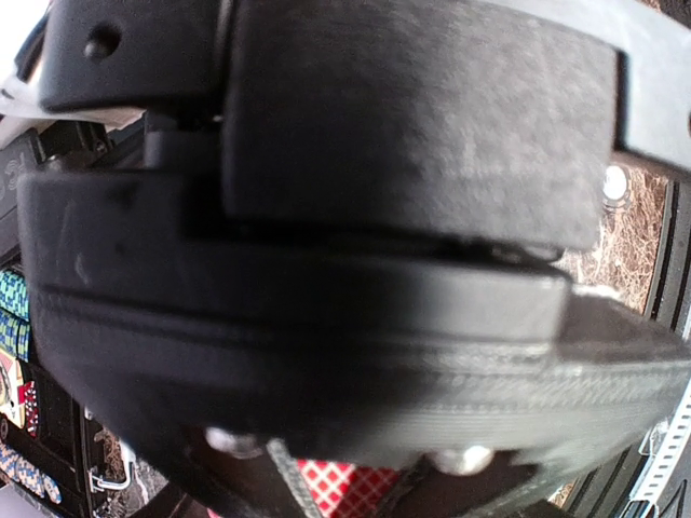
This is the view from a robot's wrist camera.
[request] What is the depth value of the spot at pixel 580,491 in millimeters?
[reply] 239 mm
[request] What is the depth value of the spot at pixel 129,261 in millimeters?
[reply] 36 mm
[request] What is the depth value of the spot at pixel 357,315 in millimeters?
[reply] 37 mm
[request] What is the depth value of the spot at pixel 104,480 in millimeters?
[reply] 276 mm
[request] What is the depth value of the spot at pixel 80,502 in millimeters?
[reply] 264 mm
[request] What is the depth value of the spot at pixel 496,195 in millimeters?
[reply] 34 mm
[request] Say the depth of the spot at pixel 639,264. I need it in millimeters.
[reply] 230 mm
